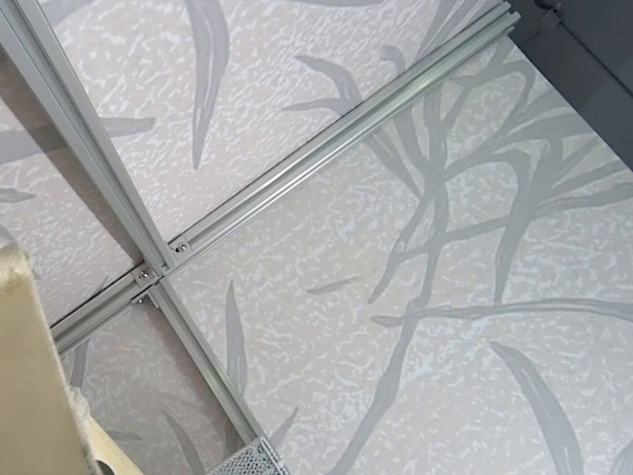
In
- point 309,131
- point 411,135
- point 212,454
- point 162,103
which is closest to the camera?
point 162,103

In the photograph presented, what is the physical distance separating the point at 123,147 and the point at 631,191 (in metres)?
0.669

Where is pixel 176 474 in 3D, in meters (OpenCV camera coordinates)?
(-0.185, 0.303, 0.692)

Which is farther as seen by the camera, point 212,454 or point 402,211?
point 402,211

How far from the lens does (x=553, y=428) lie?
76.7 cm

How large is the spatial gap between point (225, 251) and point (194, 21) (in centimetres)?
37.9

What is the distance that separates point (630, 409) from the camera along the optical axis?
0.783 meters

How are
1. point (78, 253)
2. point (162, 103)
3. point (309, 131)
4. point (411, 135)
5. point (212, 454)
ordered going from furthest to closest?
point (411, 135) → point (309, 131) → point (212, 454) → point (78, 253) → point (162, 103)

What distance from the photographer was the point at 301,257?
80.2 cm

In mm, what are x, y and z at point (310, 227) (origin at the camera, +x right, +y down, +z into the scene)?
(-14, -11, 817)

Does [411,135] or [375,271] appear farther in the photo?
[411,135]

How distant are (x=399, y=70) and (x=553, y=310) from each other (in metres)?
0.362

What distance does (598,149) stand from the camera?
885mm

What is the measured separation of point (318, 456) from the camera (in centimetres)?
72.2

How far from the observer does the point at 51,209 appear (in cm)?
50.6

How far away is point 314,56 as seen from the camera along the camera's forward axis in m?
0.654

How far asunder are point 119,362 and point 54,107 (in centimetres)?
46.7

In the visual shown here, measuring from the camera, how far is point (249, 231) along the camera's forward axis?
0.806 meters

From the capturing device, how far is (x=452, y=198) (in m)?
0.849

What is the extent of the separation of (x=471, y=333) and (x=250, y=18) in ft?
1.581

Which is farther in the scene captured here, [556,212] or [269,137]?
[556,212]

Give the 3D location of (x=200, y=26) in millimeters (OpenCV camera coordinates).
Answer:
(-99, -164, 474)

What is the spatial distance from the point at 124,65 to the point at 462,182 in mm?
544
